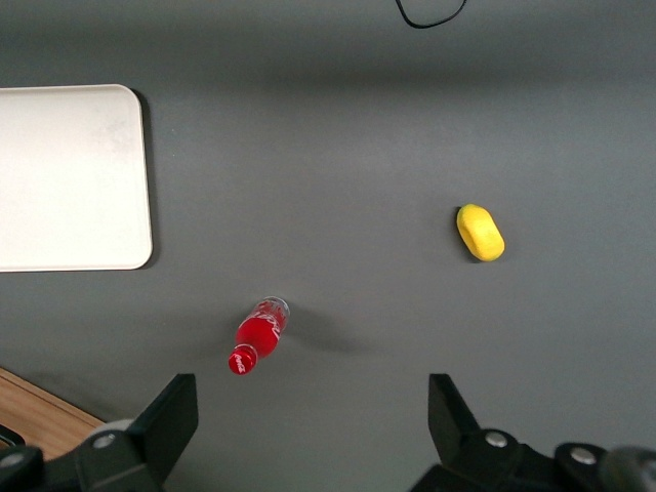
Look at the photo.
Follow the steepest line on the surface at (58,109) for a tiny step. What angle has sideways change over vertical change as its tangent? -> Approx. 89 deg.
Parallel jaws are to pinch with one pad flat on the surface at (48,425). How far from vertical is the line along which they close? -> Approx. 90 deg.
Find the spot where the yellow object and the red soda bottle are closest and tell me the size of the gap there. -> Approx. 26.8 cm.
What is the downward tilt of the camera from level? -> Approx. 83 deg.
